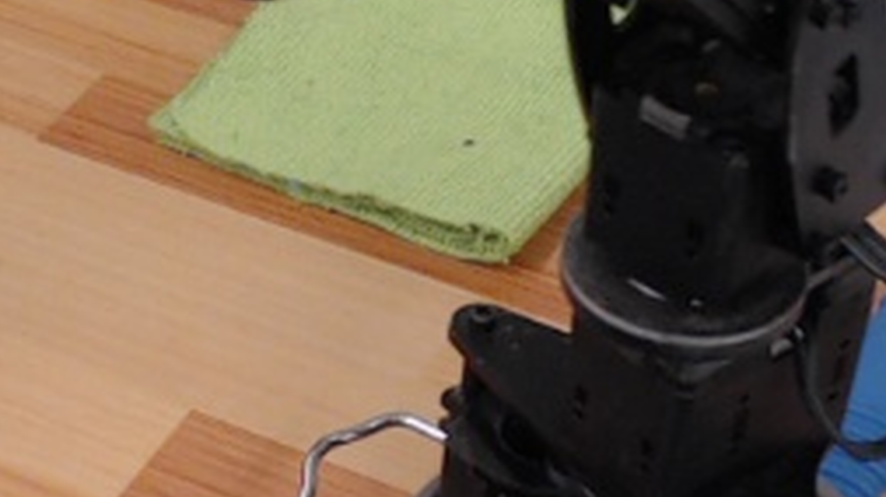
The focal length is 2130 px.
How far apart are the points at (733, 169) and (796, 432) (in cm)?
7.2
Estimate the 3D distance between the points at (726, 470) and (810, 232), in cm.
5.4
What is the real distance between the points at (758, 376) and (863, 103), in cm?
5.5
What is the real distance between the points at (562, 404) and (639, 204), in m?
0.051
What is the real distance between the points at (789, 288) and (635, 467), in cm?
4.1
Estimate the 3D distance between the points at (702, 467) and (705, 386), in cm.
1.9
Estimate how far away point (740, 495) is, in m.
0.364
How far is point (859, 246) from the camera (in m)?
0.350
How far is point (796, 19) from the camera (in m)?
0.288
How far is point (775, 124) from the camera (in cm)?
31.3
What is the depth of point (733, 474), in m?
0.361
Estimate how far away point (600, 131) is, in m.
0.324
